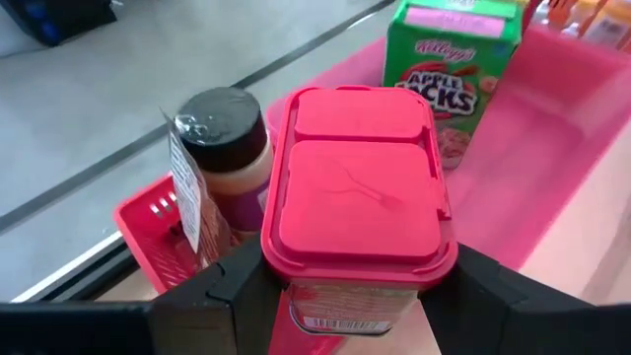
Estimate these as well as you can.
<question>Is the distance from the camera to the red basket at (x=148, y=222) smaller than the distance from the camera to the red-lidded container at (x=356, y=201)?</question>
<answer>No.</answer>
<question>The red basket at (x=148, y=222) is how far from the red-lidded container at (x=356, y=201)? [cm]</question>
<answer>~19.7 centimetres.</answer>
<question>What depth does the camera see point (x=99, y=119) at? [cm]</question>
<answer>~159.4 centimetres.</answer>
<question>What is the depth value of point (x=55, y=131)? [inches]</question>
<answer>~61.4 inches.</answer>
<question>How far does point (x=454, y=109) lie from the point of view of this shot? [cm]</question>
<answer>~22.9 centimetres.</answer>
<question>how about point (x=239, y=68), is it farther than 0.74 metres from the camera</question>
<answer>Yes.</answer>
